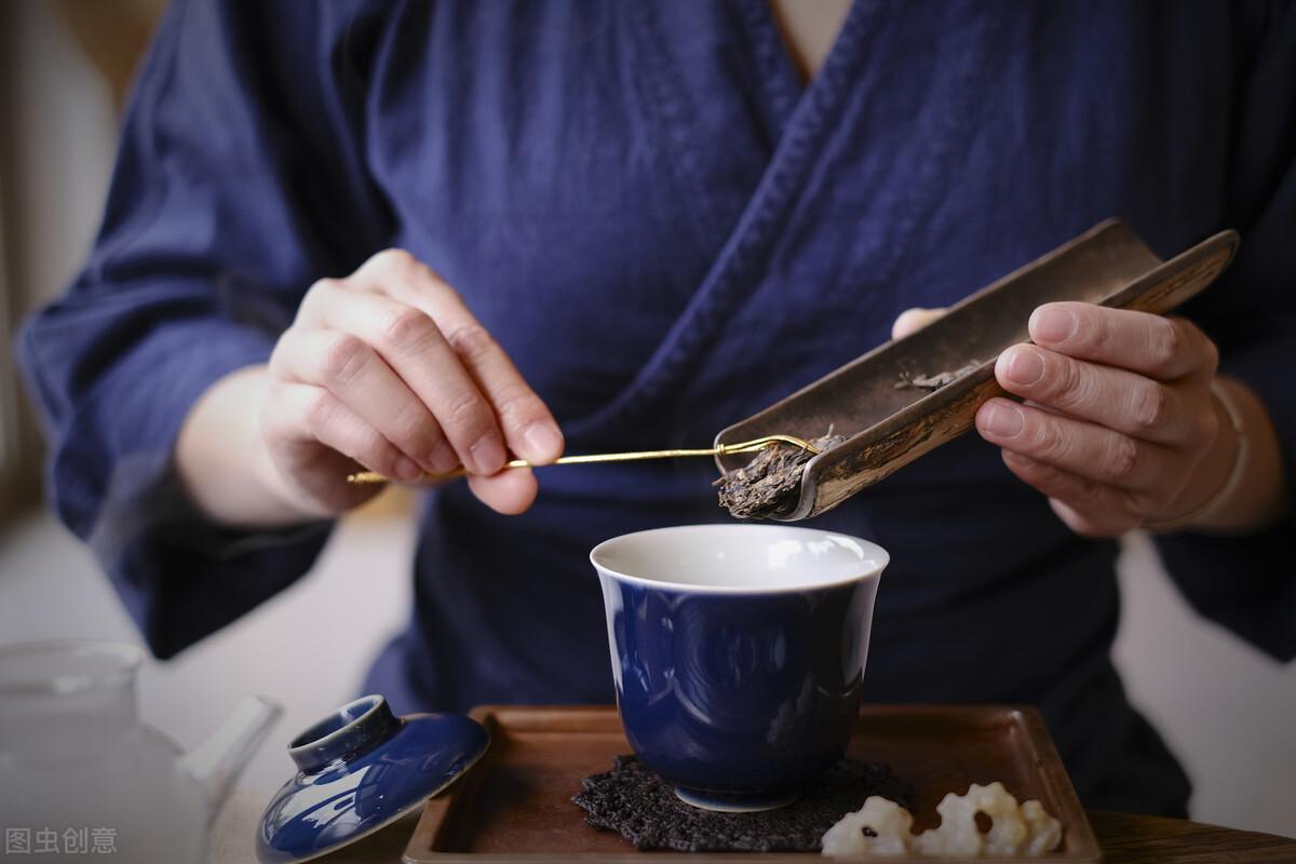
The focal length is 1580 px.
Input: How far is the thin metal pick at (603, 459) located from the blue teacup at (738, 655)?
Output: I get 8.9 centimeters.
Input: At what distance from the camera does the blue teacup appear?
Output: I'd estimate 47.1 centimeters.
Input: What does the blue teacup measure across?
Output: It measures about 8.7 centimeters.
Input: From the image, estimate how long the thin metal pick really is.
Output: Estimated 16.1 centimeters.
Input: Roughly how long would you say the bamboo tea scoop at (960, 363) is?
Output: I'd say 20.2 centimeters.
